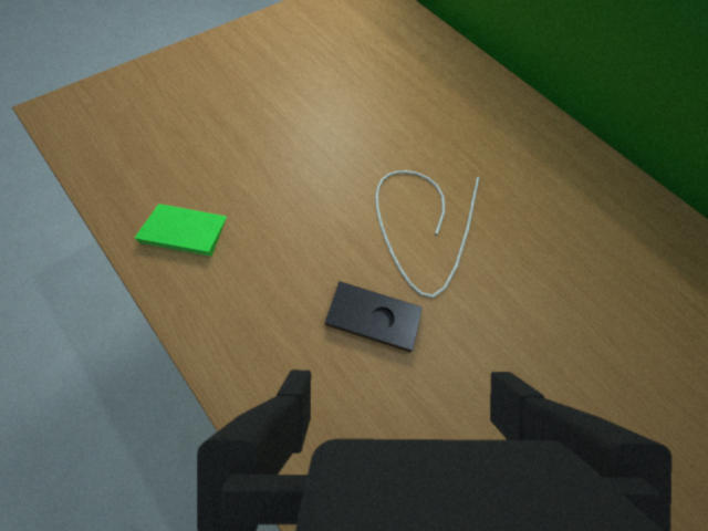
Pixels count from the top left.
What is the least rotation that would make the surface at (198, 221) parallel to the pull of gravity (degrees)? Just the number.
77

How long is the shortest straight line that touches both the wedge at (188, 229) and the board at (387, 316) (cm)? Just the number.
16.3

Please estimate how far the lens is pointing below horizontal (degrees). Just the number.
66

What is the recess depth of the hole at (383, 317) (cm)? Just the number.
1.2

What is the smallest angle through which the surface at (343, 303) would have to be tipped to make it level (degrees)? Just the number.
0

